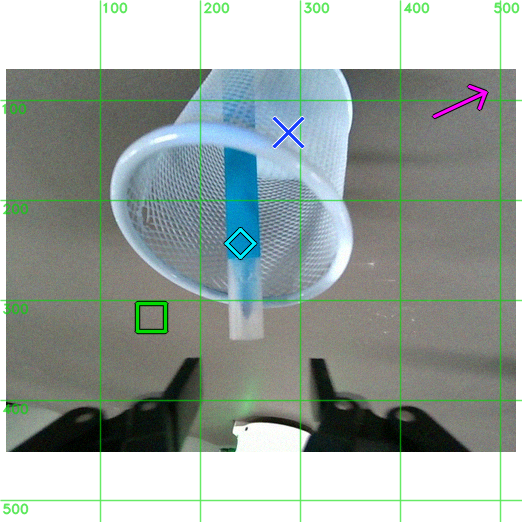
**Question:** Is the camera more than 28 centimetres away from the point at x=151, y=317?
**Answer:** yes

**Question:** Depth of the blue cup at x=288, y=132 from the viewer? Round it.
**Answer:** 10 centimetres

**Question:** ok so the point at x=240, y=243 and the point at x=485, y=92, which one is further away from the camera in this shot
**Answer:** the point at x=485, y=92

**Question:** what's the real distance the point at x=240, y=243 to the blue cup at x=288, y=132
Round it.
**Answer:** 5 centimetres

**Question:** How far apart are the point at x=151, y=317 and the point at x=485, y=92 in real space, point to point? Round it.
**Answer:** 37 centimetres

